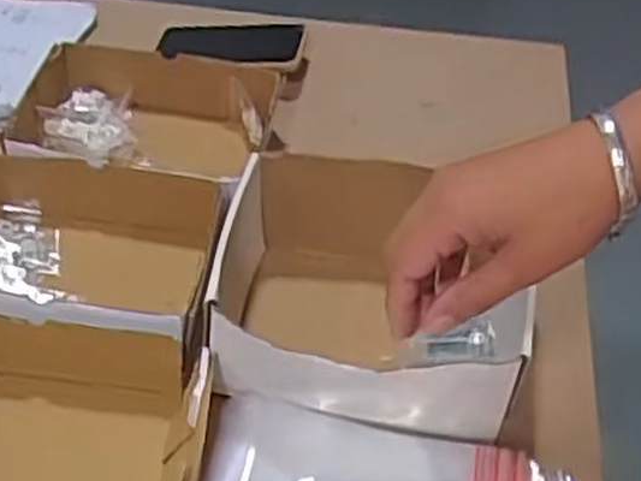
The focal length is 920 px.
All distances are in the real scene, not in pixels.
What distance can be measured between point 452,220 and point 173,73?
0.437 m

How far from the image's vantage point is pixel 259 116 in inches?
32.39

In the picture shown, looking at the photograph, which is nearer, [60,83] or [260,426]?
[260,426]

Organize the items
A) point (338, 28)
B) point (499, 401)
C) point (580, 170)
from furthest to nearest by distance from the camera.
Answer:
point (338, 28), point (499, 401), point (580, 170)

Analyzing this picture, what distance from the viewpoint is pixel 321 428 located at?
2.112 feet

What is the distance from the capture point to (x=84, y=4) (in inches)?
35.79

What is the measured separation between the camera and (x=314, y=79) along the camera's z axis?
2.984 ft

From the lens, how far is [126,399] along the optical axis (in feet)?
2.165

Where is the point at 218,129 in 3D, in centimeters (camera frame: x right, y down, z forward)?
(-9.6, -10.4, 86.2)

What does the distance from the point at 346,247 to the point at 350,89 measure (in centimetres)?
22.3

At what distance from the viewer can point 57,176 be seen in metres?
0.731

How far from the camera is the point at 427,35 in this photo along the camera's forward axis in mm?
963

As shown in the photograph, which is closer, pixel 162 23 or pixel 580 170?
pixel 580 170

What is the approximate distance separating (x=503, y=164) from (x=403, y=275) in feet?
0.237

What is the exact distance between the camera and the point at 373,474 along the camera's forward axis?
656 mm

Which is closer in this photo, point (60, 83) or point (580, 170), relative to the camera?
point (580, 170)

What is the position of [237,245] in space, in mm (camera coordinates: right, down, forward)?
(-68, 4, 752)

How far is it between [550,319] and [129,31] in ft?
1.746

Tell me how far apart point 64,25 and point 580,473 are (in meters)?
0.640

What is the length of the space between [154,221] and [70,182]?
0.248ft

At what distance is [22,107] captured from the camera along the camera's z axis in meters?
0.791

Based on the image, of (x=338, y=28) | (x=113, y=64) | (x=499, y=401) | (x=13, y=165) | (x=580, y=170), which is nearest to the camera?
(x=580, y=170)

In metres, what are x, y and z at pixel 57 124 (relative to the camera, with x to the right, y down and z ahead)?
(-0.231, -0.103, 0.793)
